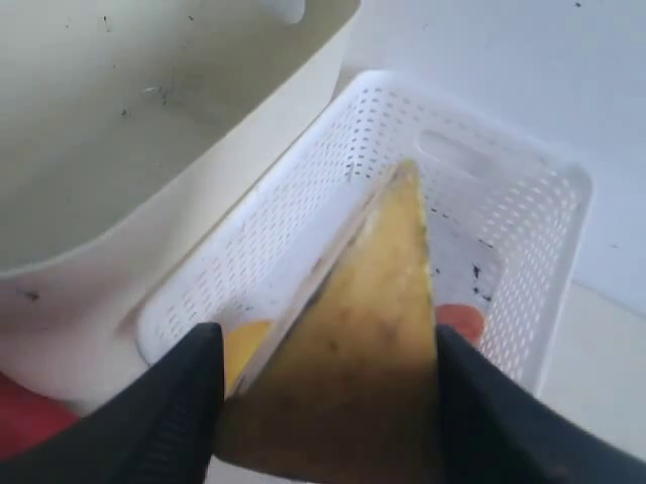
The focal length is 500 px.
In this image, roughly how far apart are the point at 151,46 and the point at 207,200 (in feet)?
0.691

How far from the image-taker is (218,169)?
185 mm

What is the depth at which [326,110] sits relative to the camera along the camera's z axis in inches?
10.68

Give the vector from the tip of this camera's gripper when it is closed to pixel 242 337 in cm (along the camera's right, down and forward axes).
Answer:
(-3.6, 2.2, 11.3)

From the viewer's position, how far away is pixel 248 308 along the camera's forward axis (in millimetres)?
291

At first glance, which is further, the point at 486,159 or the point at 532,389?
the point at 486,159

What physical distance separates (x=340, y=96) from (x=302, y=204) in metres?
0.067

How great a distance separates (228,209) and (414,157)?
15.0 cm

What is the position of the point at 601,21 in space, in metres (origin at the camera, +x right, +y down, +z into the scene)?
(0.128, -0.092, 0.230)

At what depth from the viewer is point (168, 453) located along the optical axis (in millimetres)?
79

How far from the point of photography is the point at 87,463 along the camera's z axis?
6.4 cm

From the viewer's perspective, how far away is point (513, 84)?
26.9 cm

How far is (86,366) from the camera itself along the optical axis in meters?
0.207

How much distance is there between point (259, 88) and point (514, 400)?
305mm

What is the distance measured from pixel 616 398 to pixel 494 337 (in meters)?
0.090

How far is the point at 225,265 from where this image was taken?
23.3 cm

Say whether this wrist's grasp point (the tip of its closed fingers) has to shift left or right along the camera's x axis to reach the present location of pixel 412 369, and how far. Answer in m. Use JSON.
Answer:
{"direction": "right", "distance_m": 0.018}

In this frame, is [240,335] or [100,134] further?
[100,134]

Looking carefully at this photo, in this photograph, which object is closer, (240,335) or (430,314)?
(430,314)

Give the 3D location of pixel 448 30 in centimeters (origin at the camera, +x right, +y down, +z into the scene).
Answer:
(6.8, -10.2, 26.8)

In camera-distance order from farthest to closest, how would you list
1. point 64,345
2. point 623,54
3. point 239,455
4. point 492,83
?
point 492,83, point 623,54, point 64,345, point 239,455

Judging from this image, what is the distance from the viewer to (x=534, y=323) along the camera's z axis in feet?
0.740

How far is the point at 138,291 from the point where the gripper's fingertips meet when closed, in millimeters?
96

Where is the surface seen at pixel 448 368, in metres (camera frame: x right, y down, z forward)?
(0.025, 0.029, 0.098)

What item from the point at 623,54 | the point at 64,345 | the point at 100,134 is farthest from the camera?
the point at 100,134

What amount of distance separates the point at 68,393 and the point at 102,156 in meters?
0.167

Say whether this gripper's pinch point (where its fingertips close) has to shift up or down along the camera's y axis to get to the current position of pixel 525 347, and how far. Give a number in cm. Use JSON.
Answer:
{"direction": "down", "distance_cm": 2.3}
